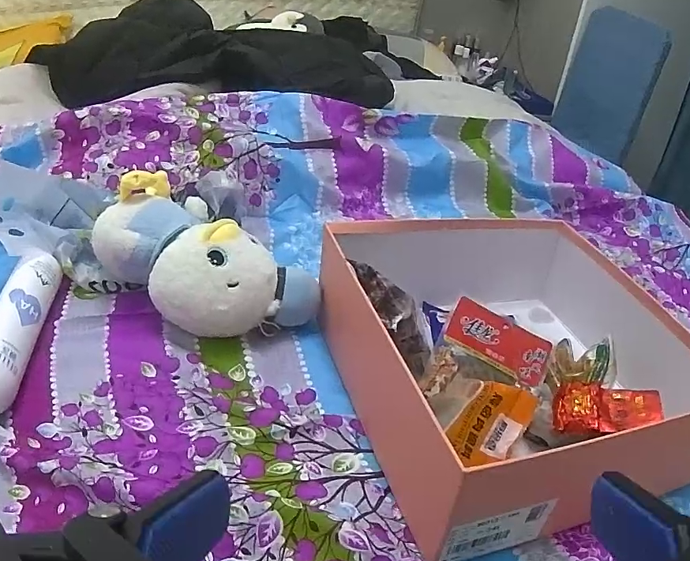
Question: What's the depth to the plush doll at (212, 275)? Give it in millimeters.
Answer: 564 mm.

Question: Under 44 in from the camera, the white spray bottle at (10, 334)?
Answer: Yes.

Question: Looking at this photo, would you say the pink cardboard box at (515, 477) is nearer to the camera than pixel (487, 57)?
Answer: Yes.

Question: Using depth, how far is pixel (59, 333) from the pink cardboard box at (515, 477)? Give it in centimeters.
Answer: 48.4 cm.

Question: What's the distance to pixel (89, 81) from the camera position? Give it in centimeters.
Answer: 98.6 cm.

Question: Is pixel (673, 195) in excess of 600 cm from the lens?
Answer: No.

